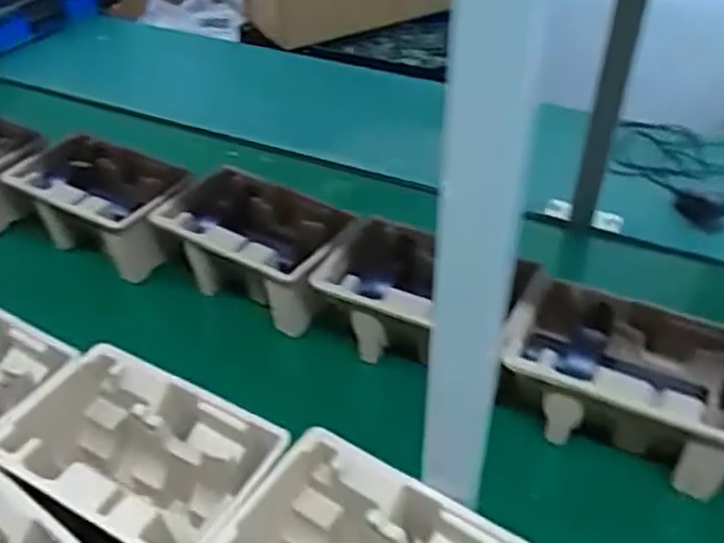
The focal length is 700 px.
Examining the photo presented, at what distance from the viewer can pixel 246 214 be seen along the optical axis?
885 mm

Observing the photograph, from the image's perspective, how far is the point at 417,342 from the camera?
0.77 m

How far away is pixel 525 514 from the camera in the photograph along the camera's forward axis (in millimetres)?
674

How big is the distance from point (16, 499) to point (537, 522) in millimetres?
461

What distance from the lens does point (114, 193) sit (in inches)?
36.64

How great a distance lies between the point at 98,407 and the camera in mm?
679

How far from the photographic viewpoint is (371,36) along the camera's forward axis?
175.2 centimetres

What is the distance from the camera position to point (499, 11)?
58.0 centimetres

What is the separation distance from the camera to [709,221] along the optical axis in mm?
1001

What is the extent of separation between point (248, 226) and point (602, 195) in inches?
19.83

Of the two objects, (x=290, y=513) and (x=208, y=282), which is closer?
(x=290, y=513)

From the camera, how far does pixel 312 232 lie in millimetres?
850

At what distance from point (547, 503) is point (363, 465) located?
0.22 metres

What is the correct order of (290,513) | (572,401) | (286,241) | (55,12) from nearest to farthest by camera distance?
(290,513) < (572,401) < (286,241) < (55,12)

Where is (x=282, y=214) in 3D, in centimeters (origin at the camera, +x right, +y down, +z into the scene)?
(-10.0, -7.2, 88.1)

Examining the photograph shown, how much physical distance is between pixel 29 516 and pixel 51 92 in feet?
3.31

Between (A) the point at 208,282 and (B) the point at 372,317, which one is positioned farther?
(A) the point at 208,282

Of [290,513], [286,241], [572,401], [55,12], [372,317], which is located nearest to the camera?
[290,513]

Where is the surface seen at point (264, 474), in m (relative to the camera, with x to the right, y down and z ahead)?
(-0.077, 0.160, 0.554)

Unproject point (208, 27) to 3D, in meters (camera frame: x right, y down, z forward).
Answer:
(-0.539, -0.855, 2.451)

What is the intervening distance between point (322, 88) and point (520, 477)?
3.025 ft

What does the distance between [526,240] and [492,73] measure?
343 millimetres

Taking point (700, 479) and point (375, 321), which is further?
point (375, 321)
